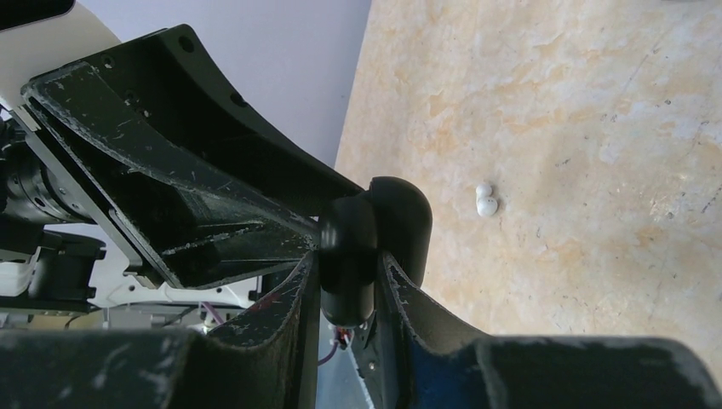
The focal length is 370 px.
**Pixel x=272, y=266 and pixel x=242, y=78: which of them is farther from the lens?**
Comparing how far pixel x=272, y=266 and pixel x=242, y=78 are from the camera, the farther is pixel x=242, y=78.

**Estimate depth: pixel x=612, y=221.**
Looking through the camera, pixel x=612, y=221 is about 215 millimetres away.

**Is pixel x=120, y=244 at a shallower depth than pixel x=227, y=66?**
Yes.

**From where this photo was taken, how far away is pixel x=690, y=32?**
From the lens, pixel x=690, y=32 is about 188 millimetres away.

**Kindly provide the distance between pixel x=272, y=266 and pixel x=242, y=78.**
The real-world distance between pixel x=272, y=266 and pixel x=242, y=78 is approximately 616 millimetres.

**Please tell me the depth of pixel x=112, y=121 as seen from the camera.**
The distance from the camera to pixel x=112, y=121 comes out to 132 millimetres.

